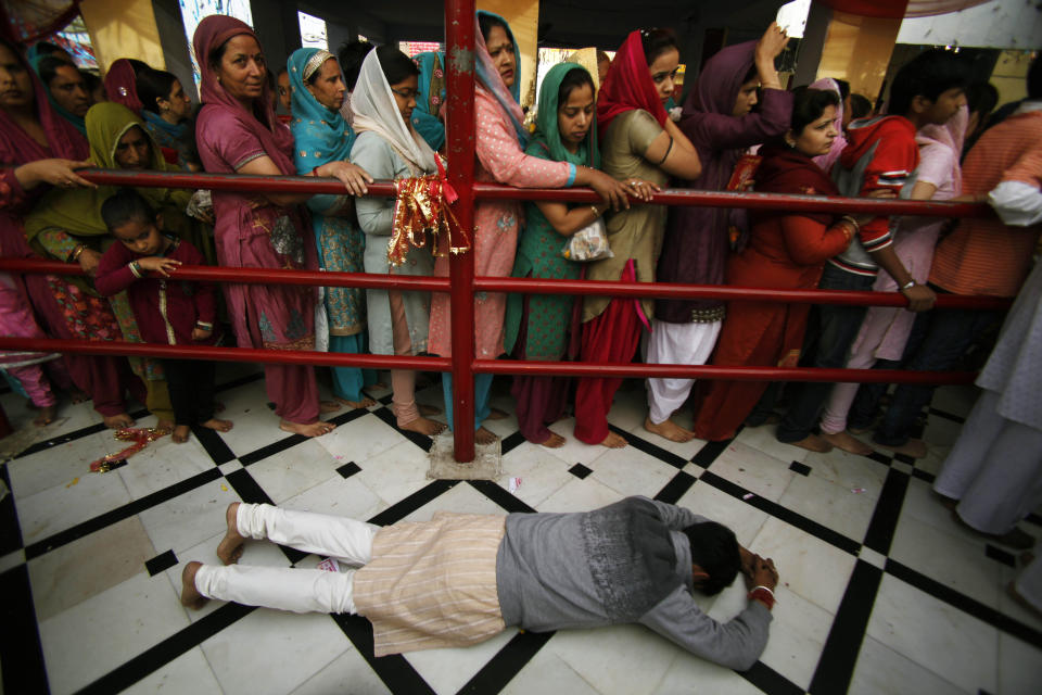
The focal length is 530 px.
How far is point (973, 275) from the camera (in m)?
2.122
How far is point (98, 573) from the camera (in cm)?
175.5
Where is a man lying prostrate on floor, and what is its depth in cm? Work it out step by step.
Pixel: (503, 576)
Endpoints: (186, 567), (776, 580)
Size in the image = sqrt((776 - 186)**2 + (580 - 567)**2) = 590 px
True size ~ 170.0 cm
Depth = focal length * true size / size in the image = 530 * 170.0 / 590 = 152.7 cm
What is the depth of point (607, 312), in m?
2.241
